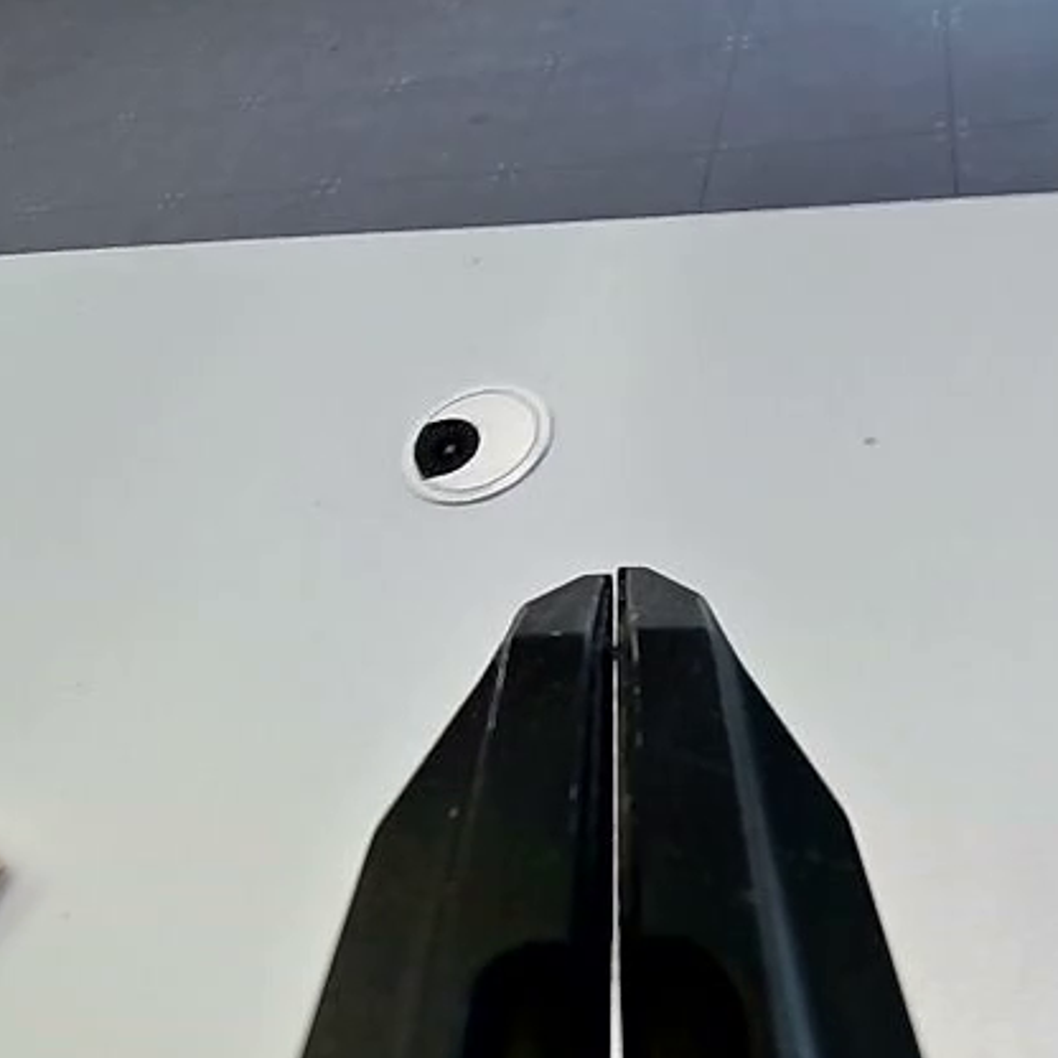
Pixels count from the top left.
Grasp planning: width of the round metal grommet, in inches?
Answer:
About 2.3 in.
Tell me how far into the scene the round metal grommet sits, measured from the camera. (in inches)
Answer:
It's about 11.7 in away.
